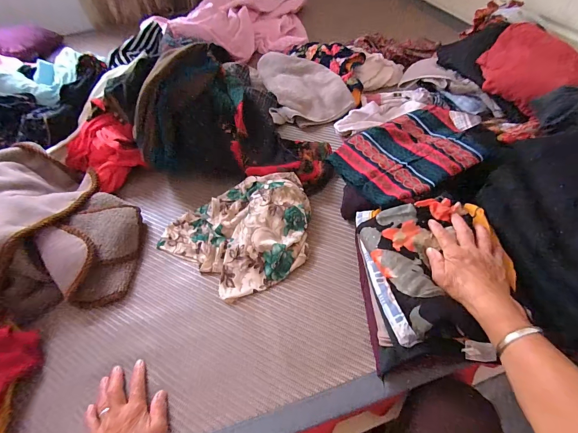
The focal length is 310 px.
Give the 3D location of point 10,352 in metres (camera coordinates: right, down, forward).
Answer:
(-0.444, 0.217, 0.491)

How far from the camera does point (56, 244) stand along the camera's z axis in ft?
1.927

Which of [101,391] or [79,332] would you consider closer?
[101,391]

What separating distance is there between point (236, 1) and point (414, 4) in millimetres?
772

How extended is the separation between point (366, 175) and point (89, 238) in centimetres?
57.3

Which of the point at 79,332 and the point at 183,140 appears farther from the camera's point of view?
the point at 183,140

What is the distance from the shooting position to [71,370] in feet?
1.663

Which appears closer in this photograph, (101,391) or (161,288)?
(101,391)

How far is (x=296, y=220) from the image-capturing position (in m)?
0.626

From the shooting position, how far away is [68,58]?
3.124 feet

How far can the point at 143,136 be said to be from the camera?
719mm

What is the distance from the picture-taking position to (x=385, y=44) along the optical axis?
39.72 inches

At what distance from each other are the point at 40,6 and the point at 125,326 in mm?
1463

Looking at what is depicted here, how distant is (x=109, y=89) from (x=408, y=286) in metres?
0.758

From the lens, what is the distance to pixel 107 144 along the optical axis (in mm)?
729

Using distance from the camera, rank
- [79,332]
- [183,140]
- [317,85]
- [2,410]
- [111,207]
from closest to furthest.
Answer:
[2,410]
[79,332]
[111,207]
[183,140]
[317,85]

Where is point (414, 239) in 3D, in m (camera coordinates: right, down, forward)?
(0.205, 0.039, 0.505)

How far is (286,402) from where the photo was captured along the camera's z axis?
0.458 meters

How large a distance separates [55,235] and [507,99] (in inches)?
40.38

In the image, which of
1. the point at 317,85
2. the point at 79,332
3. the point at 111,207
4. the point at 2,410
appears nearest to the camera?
the point at 2,410

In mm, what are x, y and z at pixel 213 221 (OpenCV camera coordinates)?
(-163, 10, 665)

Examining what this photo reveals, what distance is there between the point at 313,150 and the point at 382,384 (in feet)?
1.727

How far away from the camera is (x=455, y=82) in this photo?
78.7cm
